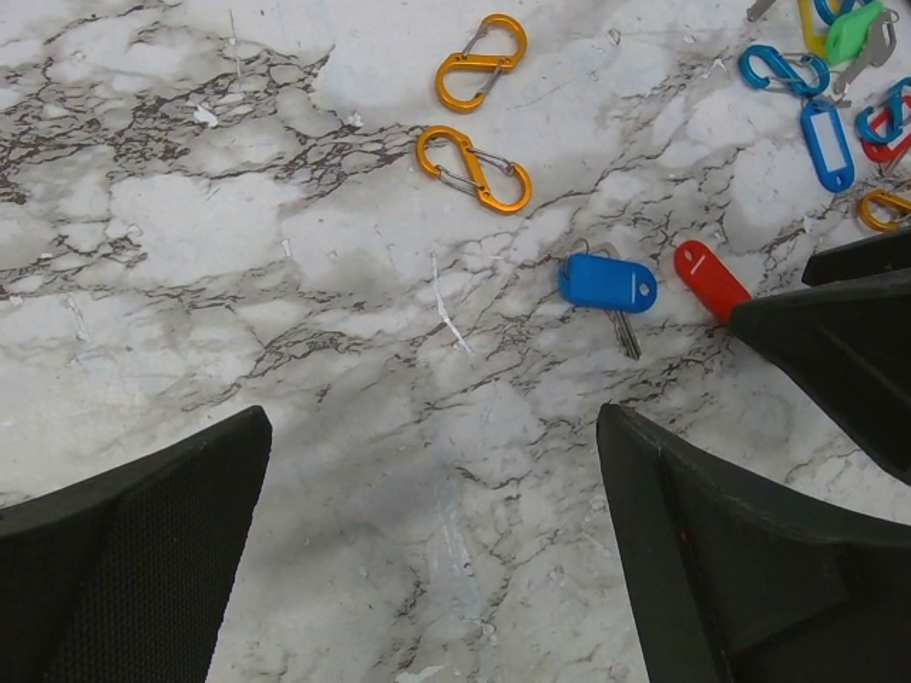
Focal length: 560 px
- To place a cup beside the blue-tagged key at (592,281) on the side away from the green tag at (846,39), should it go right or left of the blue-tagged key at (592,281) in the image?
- Left.
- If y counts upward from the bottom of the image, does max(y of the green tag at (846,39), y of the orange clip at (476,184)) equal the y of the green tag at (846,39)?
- Yes.
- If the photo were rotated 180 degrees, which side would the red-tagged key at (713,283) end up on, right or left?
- Left.
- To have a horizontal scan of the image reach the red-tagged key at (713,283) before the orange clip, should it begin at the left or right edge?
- Right.
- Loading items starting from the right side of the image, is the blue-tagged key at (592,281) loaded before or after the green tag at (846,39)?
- After.
